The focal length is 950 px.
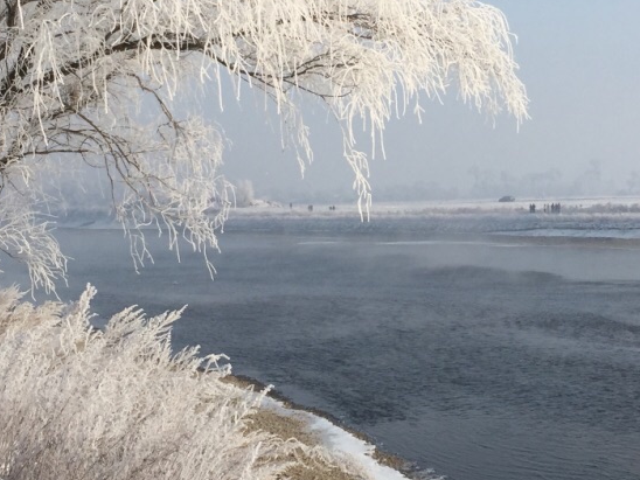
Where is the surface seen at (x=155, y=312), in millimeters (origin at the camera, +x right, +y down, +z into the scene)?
(-3840, 1671, 23656)

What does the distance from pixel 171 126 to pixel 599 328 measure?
494 inches

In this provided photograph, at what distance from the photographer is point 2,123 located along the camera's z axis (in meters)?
7.88

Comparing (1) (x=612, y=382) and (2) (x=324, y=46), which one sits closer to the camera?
(2) (x=324, y=46)

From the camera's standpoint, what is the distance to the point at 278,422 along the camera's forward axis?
35.6 feet

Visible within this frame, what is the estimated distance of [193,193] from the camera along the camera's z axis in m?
9.17

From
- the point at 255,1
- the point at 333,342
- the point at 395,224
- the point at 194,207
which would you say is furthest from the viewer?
the point at 395,224

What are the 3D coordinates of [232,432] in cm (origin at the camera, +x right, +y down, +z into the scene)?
(-42, 95, 498)

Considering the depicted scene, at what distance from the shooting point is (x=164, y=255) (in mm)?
57403

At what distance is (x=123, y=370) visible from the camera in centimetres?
589

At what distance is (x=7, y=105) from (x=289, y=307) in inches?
678

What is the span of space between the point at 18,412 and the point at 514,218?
61909 millimetres

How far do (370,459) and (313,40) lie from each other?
444 cm

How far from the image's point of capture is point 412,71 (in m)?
7.34

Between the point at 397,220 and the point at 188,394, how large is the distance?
74119 millimetres

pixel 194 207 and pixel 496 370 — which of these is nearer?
pixel 194 207

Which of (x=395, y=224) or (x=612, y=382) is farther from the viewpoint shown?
(x=395, y=224)

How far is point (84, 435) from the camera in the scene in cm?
462

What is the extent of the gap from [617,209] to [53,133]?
5563 centimetres

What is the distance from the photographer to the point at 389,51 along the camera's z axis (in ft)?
24.2

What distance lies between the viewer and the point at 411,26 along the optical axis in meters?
7.09

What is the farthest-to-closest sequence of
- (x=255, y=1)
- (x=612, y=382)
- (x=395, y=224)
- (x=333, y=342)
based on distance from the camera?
(x=395, y=224)
(x=333, y=342)
(x=612, y=382)
(x=255, y=1)

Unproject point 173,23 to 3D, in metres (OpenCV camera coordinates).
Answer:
(-0.98, -1.47, 6.50)
